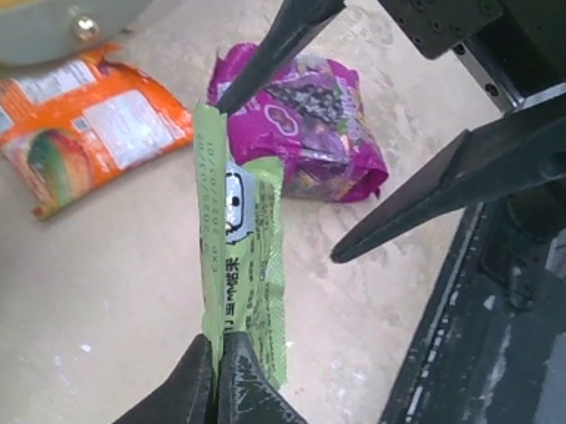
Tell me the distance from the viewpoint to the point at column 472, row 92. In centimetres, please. 73.7 centimeters.
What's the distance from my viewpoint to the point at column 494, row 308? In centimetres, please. 56.9 centimeters.
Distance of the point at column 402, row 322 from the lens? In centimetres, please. 53.2 centimeters.
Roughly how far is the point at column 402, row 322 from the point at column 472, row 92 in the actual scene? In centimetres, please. 34.7 centimeters.
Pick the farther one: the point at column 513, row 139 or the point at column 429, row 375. The point at column 429, row 375.
